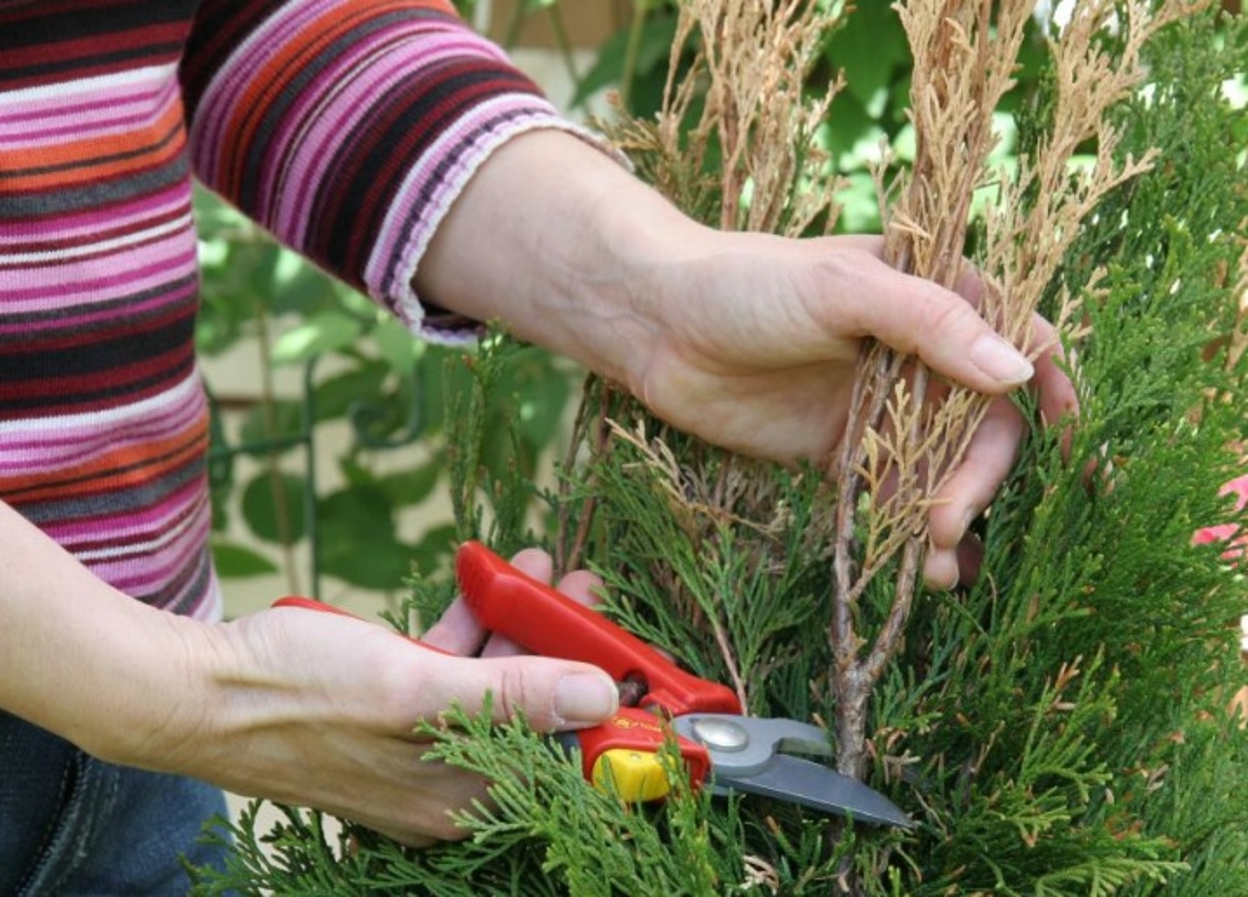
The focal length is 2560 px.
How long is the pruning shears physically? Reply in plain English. It comes to about 7.6 in.
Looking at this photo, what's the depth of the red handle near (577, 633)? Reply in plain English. Close to 30.6 in.
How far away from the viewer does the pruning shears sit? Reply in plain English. It's roughly 29.7 in from the lens.
